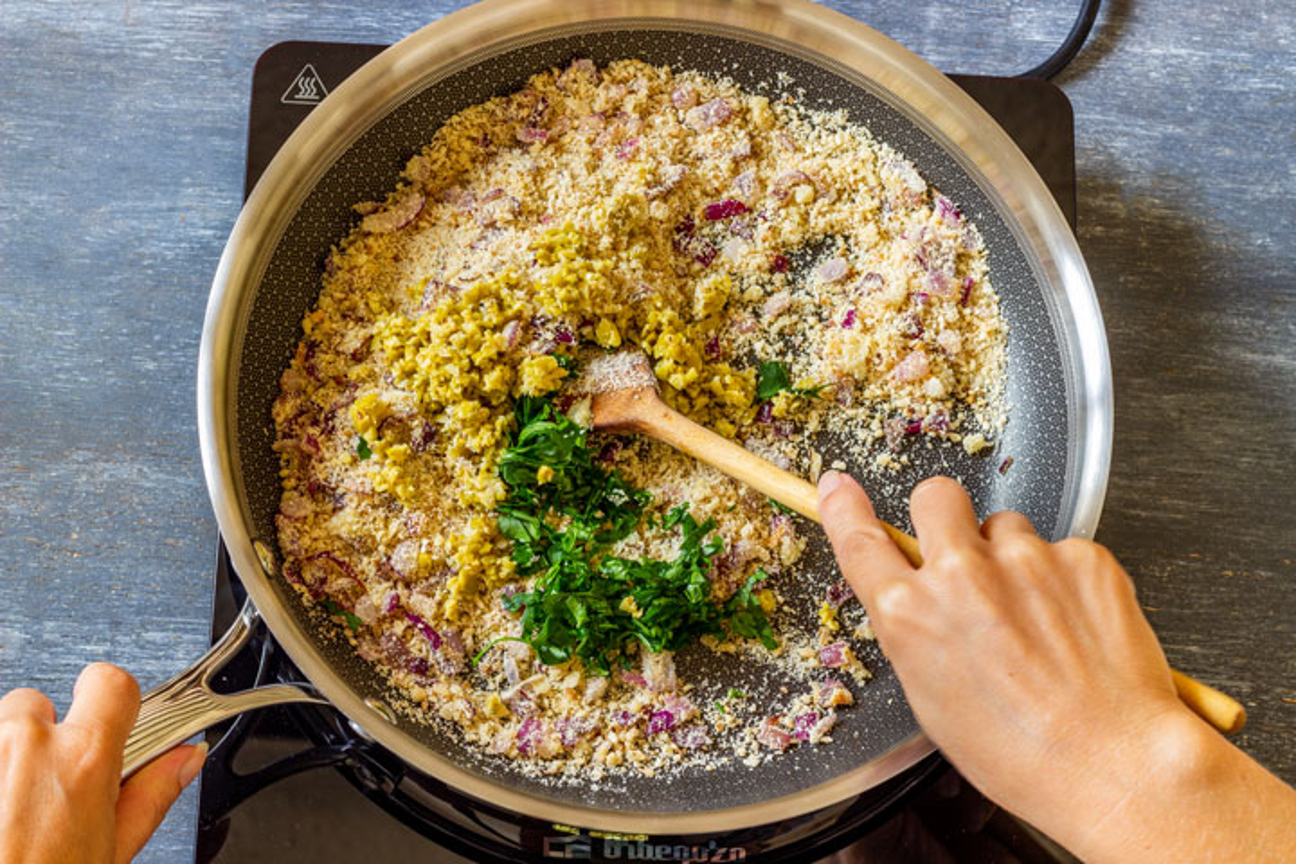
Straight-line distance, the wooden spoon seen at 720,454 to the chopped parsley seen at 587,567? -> Looks like 0.061 meters.
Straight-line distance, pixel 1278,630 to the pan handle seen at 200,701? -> Looks like 0.385 meters.
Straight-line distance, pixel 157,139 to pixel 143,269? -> Looks like 0.052 meters.
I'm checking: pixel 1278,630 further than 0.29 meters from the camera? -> yep
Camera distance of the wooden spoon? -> Around 0.449 meters.
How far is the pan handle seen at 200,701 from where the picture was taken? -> 0.404 meters or so.
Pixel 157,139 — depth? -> The camera is 0.505 meters from pixel 157,139.
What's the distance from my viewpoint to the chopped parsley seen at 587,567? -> About 0.451 meters.
